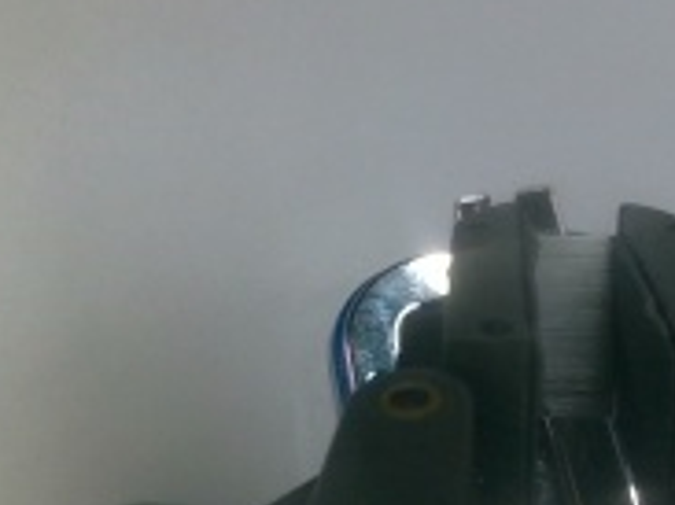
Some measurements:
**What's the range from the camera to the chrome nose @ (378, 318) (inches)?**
approx. 4.8 in

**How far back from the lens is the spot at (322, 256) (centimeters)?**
approx. 15.7 cm

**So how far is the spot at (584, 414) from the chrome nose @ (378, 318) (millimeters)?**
approx. 40 mm

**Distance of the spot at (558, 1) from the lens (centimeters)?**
approx. 18.1 cm

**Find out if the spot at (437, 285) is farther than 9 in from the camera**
no

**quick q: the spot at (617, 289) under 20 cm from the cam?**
yes

